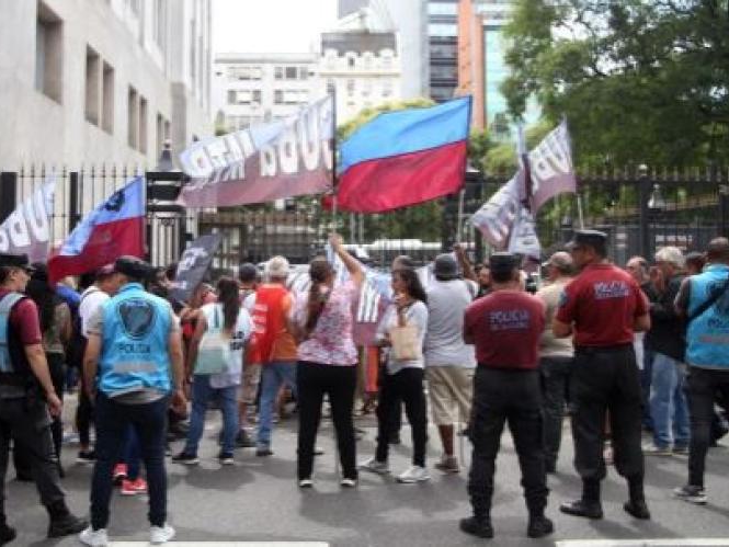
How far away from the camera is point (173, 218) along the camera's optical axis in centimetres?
1603

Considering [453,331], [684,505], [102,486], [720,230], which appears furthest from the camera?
[720,230]

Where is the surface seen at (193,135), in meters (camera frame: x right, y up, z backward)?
(-7.17, 5.79, -39.46)

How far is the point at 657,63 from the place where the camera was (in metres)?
25.6

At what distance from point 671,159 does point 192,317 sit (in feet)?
61.8

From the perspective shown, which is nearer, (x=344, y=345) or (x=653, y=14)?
(x=344, y=345)

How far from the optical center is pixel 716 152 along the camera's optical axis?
79.1 ft

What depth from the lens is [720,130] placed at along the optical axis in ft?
82.2

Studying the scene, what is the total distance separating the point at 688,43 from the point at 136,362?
2298 cm

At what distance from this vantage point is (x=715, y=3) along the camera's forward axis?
2480 cm

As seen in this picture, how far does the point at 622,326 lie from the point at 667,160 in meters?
19.7

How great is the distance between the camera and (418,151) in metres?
8.75

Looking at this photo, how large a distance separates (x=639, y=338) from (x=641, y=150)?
17.5 m

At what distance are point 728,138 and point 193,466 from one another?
19.5 metres

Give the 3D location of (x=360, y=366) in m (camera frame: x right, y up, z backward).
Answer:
(-0.05, -1.04, -10.48)

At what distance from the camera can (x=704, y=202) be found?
1637 centimetres

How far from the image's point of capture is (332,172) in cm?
872

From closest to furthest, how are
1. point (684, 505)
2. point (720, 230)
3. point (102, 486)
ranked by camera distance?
point (102, 486)
point (684, 505)
point (720, 230)

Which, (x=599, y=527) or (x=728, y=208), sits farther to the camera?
(x=728, y=208)

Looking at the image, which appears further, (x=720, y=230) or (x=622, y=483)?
(x=720, y=230)

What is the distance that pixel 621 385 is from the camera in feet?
20.4

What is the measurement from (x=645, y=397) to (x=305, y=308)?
13.5 feet

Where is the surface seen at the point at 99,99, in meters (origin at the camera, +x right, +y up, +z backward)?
(-6.85, 4.51, -24.39)
